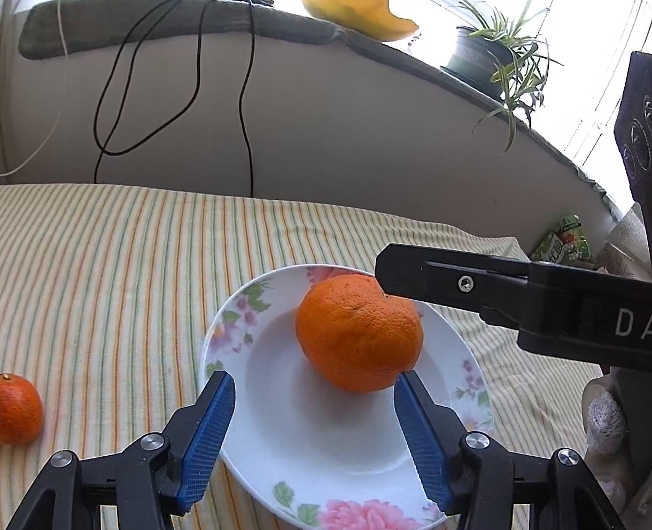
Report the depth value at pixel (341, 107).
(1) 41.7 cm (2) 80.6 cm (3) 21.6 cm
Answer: 1
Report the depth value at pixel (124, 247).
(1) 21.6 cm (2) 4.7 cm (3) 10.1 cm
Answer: 1
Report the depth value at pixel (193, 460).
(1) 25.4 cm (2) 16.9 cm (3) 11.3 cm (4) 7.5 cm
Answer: 4
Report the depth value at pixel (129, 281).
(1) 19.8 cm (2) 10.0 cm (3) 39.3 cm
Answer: 1
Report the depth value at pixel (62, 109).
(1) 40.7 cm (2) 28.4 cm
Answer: 2
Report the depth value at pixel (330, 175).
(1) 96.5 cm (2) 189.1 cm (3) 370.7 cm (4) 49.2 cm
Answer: 4
